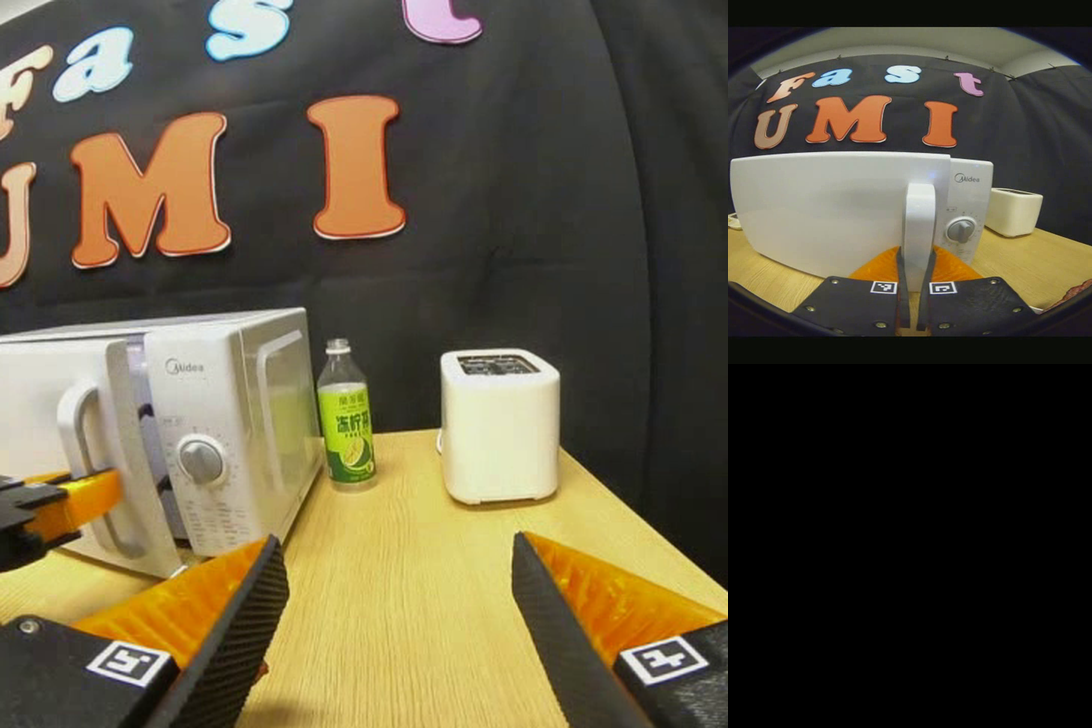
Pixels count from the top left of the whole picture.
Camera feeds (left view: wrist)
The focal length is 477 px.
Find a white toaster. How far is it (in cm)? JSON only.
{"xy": [499, 424], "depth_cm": 46.5}
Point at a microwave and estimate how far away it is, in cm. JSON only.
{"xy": [236, 409], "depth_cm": 35.9}
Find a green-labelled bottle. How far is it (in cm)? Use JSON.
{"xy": [344, 416], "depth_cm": 56.1}
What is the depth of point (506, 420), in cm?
46.3
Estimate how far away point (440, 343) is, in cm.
82.0
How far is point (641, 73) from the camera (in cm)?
70.5
